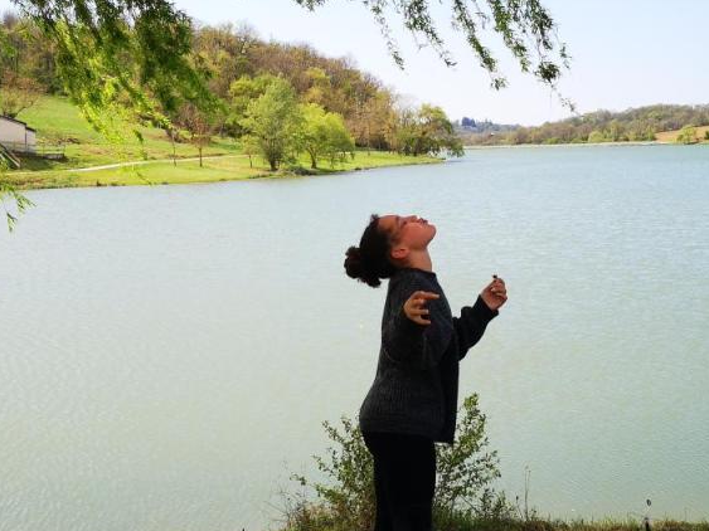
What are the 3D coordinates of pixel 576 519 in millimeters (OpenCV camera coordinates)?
(1549, 1754, 6484)

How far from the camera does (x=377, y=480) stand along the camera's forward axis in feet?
9.21

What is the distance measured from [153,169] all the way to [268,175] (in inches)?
258

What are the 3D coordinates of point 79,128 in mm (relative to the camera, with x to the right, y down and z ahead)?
(-17790, -8931, 57867)

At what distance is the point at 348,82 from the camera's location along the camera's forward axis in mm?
58334

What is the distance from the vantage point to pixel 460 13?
12.7ft

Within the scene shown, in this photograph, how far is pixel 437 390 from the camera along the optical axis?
270cm

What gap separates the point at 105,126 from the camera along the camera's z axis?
186 inches

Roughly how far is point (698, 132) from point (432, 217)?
54.2 m

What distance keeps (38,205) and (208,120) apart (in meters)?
30.9

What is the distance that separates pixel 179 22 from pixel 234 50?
7324 mm

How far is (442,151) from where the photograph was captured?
76984 millimetres

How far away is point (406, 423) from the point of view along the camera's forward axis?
8.70ft

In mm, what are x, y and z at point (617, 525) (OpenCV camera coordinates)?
(1707, 1668, 6020)

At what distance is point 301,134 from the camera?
5251 centimetres

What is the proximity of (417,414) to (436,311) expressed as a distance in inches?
11.9

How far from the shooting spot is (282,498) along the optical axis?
7127mm

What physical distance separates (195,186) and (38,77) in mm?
39671
